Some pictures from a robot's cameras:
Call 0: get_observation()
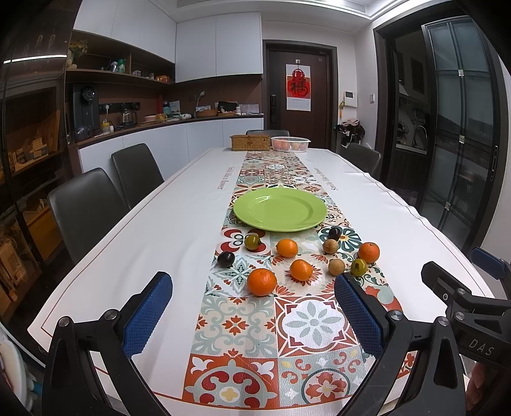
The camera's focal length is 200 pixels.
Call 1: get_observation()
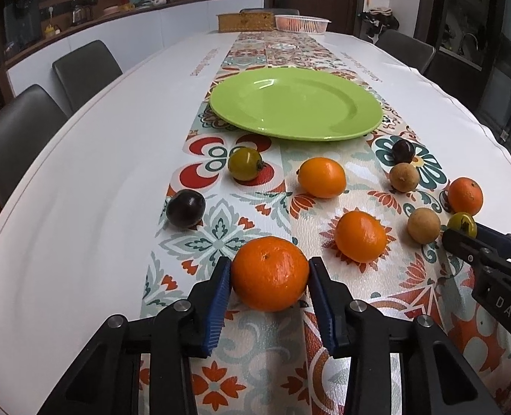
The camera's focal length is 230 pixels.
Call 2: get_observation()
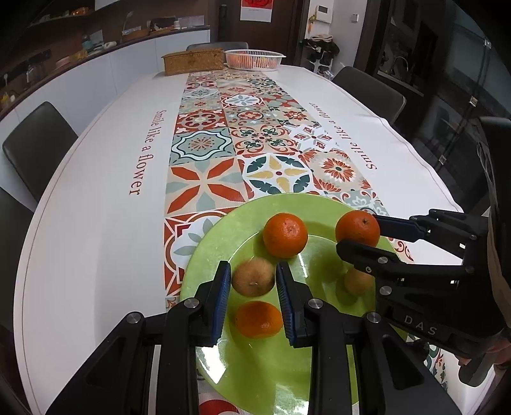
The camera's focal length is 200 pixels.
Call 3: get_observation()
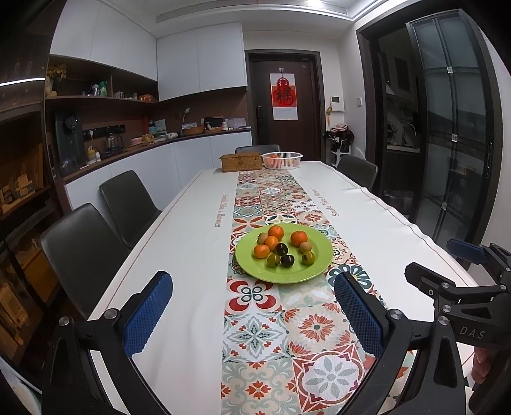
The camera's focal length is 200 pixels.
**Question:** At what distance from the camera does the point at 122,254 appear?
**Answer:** Approximately 79.5 cm.

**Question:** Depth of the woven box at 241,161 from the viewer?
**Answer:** Approximately 121.8 cm.

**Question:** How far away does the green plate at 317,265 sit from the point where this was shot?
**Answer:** Approximately 38.4 cm.

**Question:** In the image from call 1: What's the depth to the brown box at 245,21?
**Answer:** Approximately 81.0 cm.

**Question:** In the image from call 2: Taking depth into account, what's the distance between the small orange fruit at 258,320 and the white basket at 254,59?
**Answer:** Approximately 88.5 cm.

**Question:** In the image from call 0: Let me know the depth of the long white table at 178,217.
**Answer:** Approximately 46.8 cm.

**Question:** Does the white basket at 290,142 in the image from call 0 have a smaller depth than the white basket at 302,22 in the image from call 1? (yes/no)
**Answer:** No.

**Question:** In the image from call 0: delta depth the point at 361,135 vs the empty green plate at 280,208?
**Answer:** Approximately 152.3 cm.

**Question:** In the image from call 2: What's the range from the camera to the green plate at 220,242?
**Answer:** Approximately 17.4 cm.

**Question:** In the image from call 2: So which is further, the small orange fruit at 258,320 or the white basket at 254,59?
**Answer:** The white basket.

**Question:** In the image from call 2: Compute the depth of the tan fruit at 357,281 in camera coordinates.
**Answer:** Approximately 15.1 cm.

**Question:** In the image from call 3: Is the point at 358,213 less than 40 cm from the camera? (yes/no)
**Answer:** No.

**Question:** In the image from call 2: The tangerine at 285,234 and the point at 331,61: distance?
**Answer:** Approximately 221.1 cm.

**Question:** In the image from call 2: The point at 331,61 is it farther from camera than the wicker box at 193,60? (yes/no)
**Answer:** Yes.

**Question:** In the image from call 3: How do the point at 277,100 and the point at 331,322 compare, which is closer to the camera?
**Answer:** The point at 331,322.

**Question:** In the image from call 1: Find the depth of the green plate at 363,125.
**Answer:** Approximately 22.2 cm.

